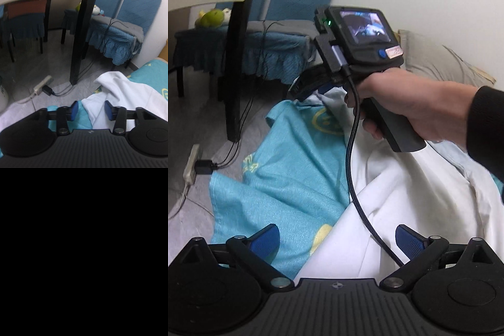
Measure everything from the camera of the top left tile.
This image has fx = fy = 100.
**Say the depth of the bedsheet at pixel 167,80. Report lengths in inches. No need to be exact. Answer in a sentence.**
The estimated depth of the bedsheet at pixel 167,80 from the camera is 12 in.

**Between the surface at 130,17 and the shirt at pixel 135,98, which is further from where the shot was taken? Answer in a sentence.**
Of the two, the shirt at pixel 135,98 and the surface at 130,17, the farther is the surface at 130,17.

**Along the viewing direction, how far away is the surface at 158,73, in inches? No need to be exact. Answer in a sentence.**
The surface at 158,73 sits 13 in from the camera.

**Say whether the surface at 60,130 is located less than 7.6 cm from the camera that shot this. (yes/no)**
Yes.

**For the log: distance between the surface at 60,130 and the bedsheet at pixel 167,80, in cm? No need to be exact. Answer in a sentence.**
The actual distance between the surface at 60,130 and the bedsheet at pixel 167,80 is close to 45 cm.

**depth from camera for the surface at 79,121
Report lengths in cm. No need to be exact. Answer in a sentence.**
Relative to the camera, the surface at 79,121 sits at a depth of 16 cm.

